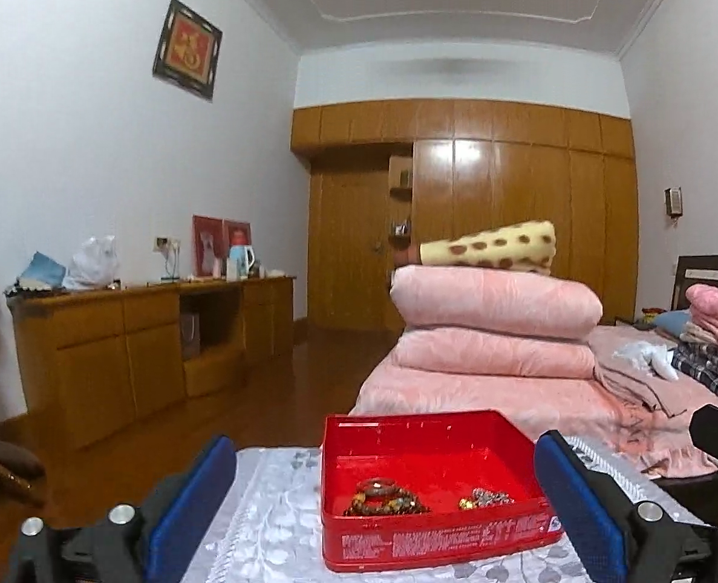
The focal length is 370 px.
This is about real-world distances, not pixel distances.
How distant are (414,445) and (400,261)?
29.35 inches

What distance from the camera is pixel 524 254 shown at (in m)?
1.047

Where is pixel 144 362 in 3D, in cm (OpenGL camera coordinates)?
(-99.1, -30.0, -148.4)

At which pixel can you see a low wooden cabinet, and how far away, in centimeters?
(143, 346), 148.1 centimeters

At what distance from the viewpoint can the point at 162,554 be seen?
59 millimetres

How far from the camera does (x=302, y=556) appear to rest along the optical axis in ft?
0.910

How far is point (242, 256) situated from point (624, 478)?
237.1cm

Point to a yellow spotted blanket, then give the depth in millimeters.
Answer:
[497,250], 1059 millimeters

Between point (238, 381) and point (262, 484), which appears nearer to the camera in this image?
point (262, 484)

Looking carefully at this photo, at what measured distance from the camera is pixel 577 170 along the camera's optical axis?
118.03 inches

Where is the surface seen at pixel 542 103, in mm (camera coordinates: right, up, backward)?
(1794, 1952, -3074)

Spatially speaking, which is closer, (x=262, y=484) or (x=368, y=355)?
(x=262, y=484)

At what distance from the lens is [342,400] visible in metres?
2.027

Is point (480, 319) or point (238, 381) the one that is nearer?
point (480, 319)

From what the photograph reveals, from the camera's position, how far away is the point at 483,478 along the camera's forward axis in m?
0.419

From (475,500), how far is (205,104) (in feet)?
9.539

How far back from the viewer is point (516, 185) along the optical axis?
124.93 inches

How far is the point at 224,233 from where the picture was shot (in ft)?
9.121

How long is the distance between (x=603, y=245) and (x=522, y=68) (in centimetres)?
202.5

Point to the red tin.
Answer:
(434, 543)
